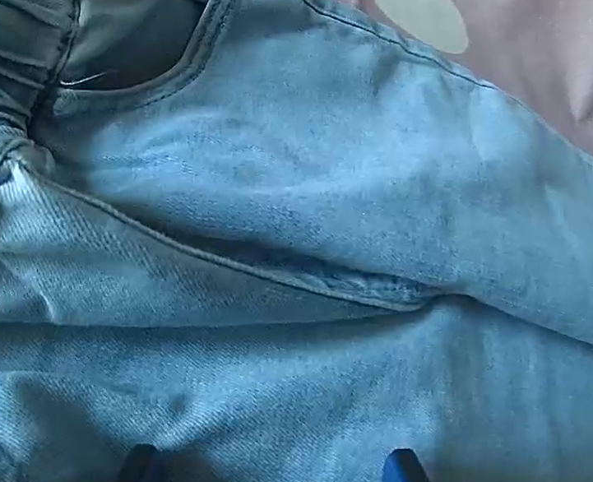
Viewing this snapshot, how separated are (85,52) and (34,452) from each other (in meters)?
0.123

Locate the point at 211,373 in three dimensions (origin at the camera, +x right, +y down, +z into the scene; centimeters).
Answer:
(-2.2, 3.5, 12.8)

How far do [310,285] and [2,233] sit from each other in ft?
0.271

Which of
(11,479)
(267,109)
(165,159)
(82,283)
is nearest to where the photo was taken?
(11,479)

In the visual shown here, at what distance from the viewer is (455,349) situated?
0.161 m

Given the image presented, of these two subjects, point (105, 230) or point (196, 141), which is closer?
point (105, 230)

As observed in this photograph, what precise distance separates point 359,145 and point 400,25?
0.143m

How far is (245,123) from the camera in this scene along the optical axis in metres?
0.174

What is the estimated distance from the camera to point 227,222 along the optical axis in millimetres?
140

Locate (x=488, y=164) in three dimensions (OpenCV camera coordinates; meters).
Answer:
(0.076, -0.032, 0.191)

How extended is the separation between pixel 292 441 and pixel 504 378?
0.088 metres

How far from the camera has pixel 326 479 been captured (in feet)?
0.407

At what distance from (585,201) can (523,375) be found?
98 millimetres

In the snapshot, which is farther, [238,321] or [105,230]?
[238,321]

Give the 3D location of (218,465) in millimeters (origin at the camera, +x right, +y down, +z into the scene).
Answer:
(-19, 55, 115)

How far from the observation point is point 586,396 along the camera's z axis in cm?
18.6

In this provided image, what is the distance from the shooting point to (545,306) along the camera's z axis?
17.1cm

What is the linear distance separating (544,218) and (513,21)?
0.201 metres

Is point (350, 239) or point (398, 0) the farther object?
point (398, 0)

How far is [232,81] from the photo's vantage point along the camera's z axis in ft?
0.598

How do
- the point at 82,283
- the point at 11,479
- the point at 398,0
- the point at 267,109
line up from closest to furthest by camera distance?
the point at 11,479
the point at 82,283
the point at 267,109
the point at 398,0

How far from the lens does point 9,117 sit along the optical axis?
13.2 cm

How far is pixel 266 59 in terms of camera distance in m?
0.193
